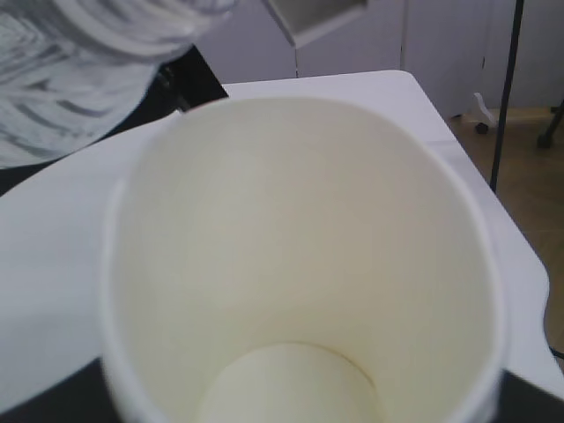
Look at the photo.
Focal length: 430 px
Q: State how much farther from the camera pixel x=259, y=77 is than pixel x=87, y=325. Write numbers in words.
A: One hundred thirty-two centimetres
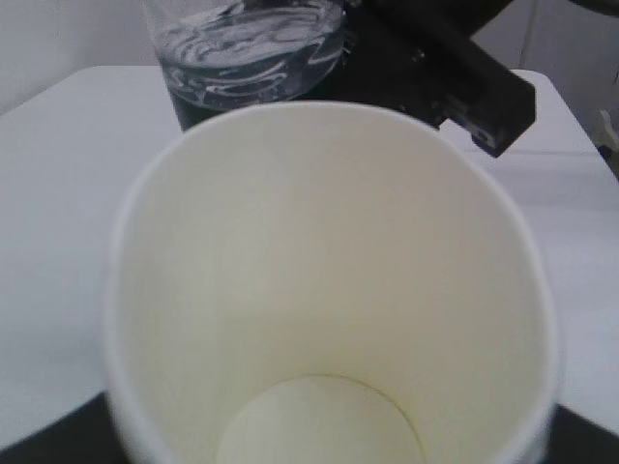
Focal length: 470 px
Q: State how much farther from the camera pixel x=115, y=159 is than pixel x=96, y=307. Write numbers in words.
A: Fourteen centimetres
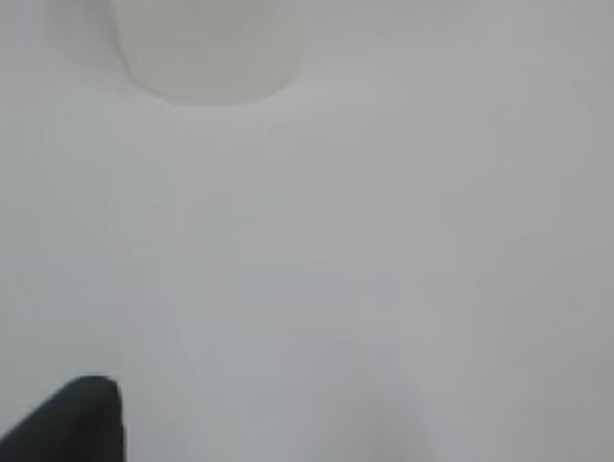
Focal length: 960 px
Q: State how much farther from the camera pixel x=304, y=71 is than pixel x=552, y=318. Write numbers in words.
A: Six centimetres
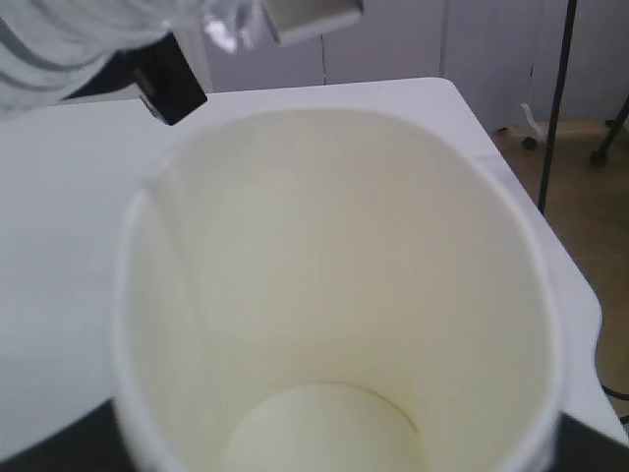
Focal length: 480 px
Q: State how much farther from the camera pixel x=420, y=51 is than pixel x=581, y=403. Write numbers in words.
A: One hundred thirty-seven centimetres
